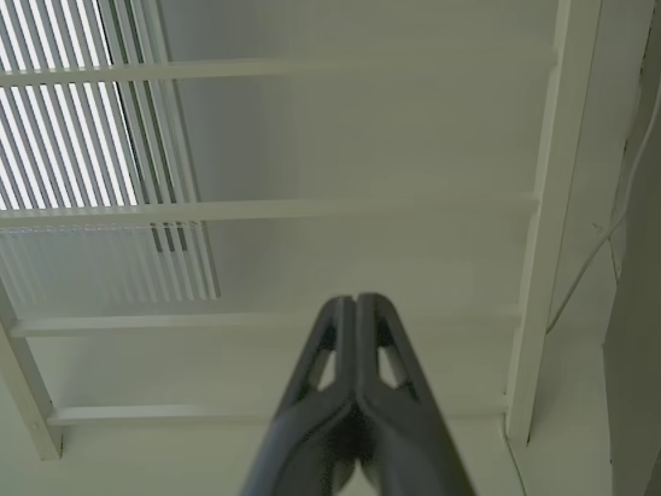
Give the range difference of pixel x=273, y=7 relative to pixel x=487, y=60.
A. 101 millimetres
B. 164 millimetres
B. 164 millimetres
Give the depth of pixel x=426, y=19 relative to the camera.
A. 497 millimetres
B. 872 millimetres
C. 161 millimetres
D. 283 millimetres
B. 872 millimetres
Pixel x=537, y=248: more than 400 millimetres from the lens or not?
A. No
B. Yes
B. Yes
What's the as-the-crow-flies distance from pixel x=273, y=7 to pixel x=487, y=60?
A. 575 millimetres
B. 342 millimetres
B. 342 millimetres
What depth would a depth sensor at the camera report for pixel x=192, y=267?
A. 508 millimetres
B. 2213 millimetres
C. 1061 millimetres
C. 1061 millimetres
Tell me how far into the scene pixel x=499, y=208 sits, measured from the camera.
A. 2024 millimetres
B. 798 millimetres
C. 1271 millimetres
B. 798 millimetres
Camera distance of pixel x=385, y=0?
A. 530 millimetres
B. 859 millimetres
B. 859 millimetres
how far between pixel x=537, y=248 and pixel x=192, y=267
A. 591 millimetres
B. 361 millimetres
A. 591 millimetres
